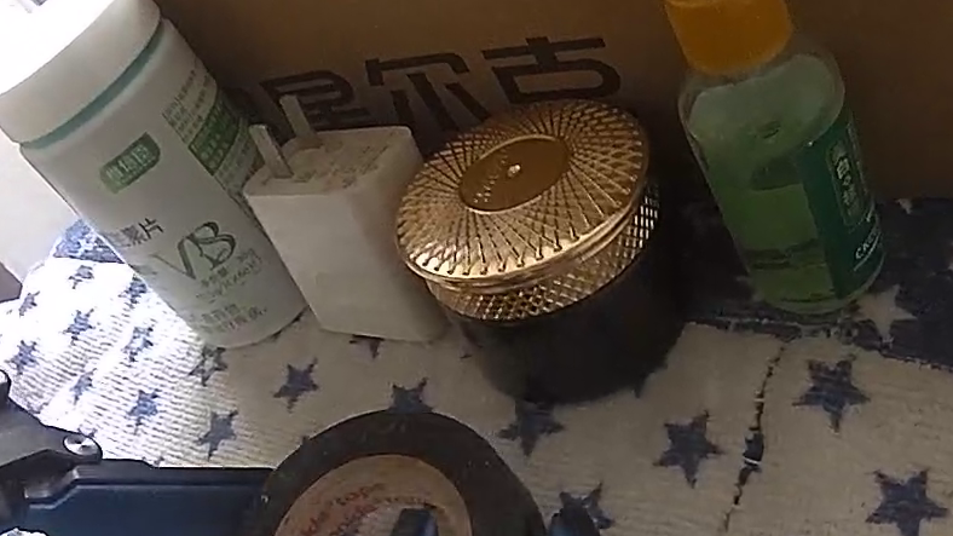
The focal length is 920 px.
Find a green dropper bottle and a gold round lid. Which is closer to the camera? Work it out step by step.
Green dropper bottle: pixel (766, 116), depth ≈ 17.4 cm
Gold round lid: pixel (531, 203), depth ≈ 20.5 cm
Compare the depths: 17.4 < 20.5
Closer: green dropper bottle
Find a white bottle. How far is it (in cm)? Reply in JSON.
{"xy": [108, 101], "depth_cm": 22.8}
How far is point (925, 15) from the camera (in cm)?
17.0
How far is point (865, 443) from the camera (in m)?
0.188
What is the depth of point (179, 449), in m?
0.285
